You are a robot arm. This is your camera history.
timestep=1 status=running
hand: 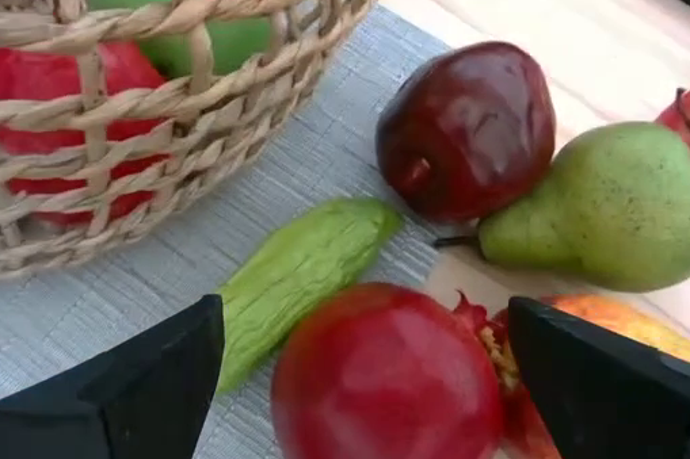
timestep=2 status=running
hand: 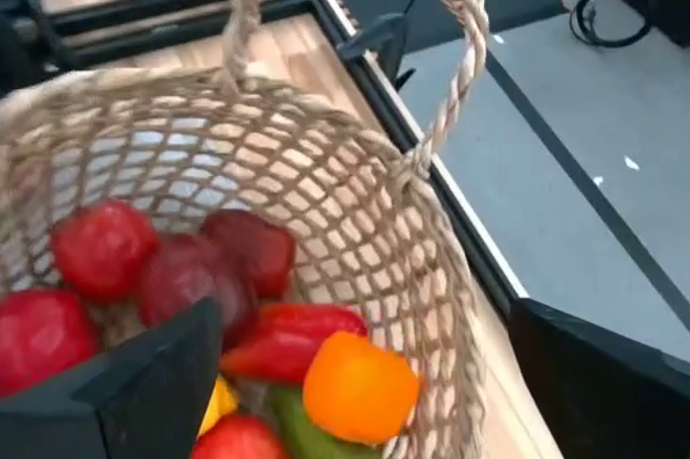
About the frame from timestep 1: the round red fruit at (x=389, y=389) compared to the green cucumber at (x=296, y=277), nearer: The round red fruit.
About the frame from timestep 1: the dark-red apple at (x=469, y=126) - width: 77 mm.
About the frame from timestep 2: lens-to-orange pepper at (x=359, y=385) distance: 277 mm.
